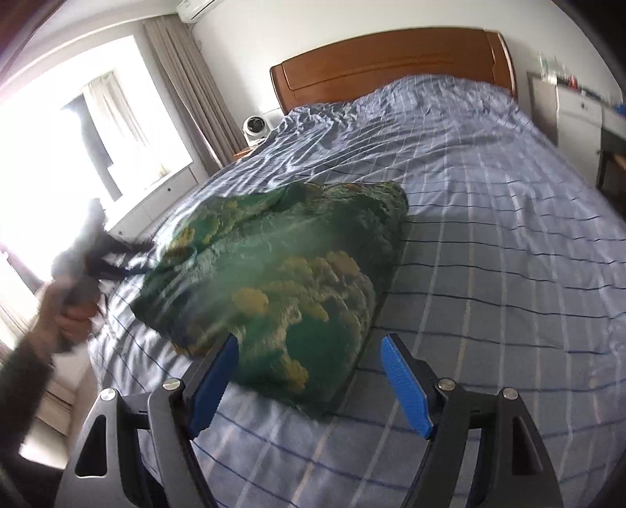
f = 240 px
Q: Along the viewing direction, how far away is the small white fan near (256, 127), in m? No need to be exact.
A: The small white fan near (256, 127) sits about 1.86 m away.
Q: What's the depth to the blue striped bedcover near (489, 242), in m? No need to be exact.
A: Depth: 0.26 m.
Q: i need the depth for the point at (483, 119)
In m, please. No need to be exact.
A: That's 0.62 m.
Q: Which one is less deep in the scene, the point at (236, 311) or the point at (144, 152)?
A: The point at (236, 311).
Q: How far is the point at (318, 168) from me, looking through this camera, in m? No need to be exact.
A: About 0.61 m from the camera.
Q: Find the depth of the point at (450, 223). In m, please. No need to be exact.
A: The depth is 0.31 m.
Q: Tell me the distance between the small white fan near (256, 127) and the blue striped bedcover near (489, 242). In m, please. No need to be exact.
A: Estimated: 2.15 m.
